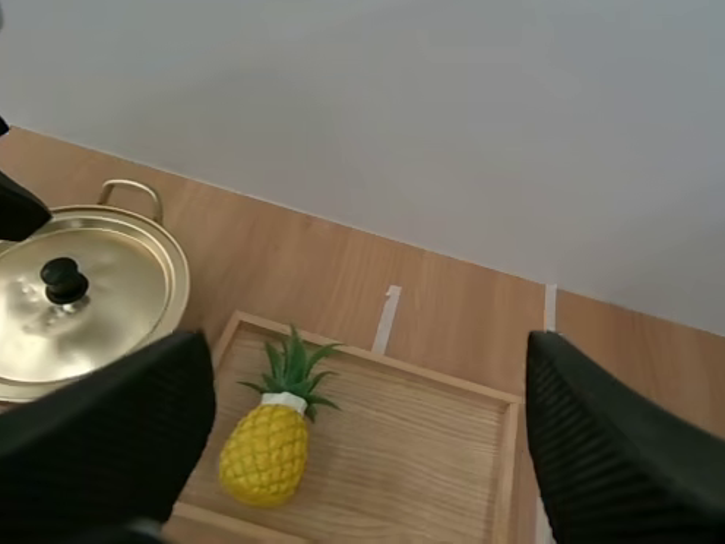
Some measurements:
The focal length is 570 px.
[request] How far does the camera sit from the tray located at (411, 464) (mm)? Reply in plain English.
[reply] From the viewpoint of this photo, the tray located at (411, 464) is 450 mm away.
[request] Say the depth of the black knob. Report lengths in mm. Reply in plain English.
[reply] Relative to the camera, the black knob sits at a depth of 400 mm.
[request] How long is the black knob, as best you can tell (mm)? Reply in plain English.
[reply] The length of the black knob is about 33 mm.
